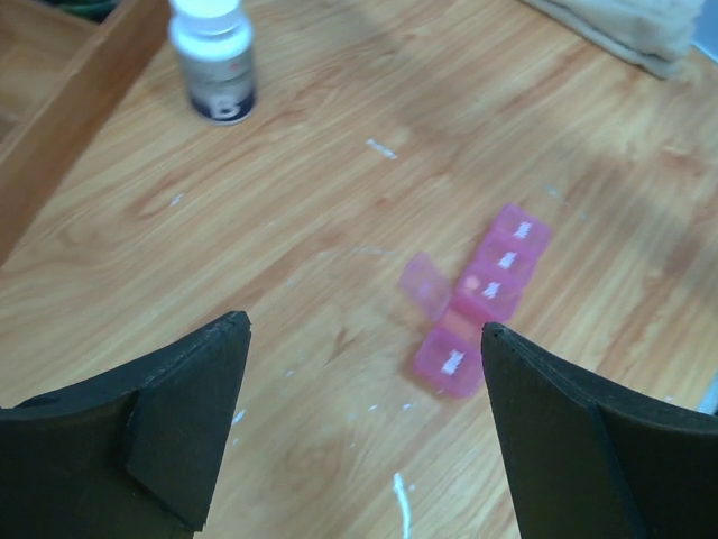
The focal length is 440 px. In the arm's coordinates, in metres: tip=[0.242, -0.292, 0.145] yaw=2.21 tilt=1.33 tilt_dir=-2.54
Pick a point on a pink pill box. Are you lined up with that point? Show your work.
Pink pill box: at (495, 280)
Spot straight below the gripper: (332, 396)
Gap right in the picture ≈ 0.102 m
Gap up in the picture ≈ 0.076 m
Picture right, in the arm's axes = (cos(yaw), sin(yaw)) = (cos(2.21), sin(2.21)) = (-0.597, 0.803)
Picture up, in the arm's axes = (-sin(yaw), cos(yaw)) = (-0.803, -0.597)
Move = gap right × picture right + gap up × picture up = 0.102 × (-0.597, 0.803) + 0.076 × (-0.803, -0.597) = (-0.122, 0.037) m
Goal = tip + move = (0.242, -0.292) + (-0.122, 0.037) = (0.120, -0.255) m
Distance to move = √((-0.122)² + 0.037²) = 0.127 m
Lined up (within 0.02 m)? 0.127 ≥ 0.02, so no
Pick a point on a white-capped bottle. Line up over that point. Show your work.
White-capped bottle: at (210, 30)
Spot straight below the gripper: (332, 396)
Gap right in the picture ≈ -0.093 m
Gap up in the picture ≈ 0.194 m
Picture right, in the arm's axes = (cos(yaw), sin(yaw)) = (cos(2.21), sin(2.21)) = (-0.597, 0.803)
Picture up, in the arm's axes = (-sin(yaw), cos(yaw)) = (-0.803, -0.597)
Move = gap right × picture right + gap up × picture up = -0.093 × (-0.597, 0.803) + 0.194 × (-0.803, -0.597) = (-0.100, -0.190) m
Goal = tip + move = (0.242, -0.292) + (-0.100, -0.190) = (0.142, -0.482) m
Distance to move = √((-0.100)² + (-0.190)²) = 0.215 m
Lined up to begin with (within 0.02 m)? 0.215 ≥ 0.02, so no
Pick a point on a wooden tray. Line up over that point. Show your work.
Wooden tray: at (68, 67)
Spot straight below the gripper: (332, 396)
Gap right in the picture ≈ -0.180 m
Gap up in the picture ≈ 0.179 m
Picture right, in the arm's axes = (cos(yaw), sin(yaw)) = (cos(2.21), sin(2.21)) = (-0.597, 0.803)
Picture up, in the arm's axes = (-sin(yaw), cos(yaw)) = (-0.803, -0.597)
Move = gap right × picture right + gap up × picture up = -0.180 × (-0.597, 0.803) + 0.179 × (-0.803, -0.597) = (-0.036, -0.251) m
Goal = tip + move = (0.242, -0.292) + (-0.036, -0.251) = (0.206, -0.543) m
Distance to move = √((-0.036)² + (-0.251)²) = 0.254 m
Lined up to begin with (within 0.02 m)? 0.254 ≥ 0.02, so no
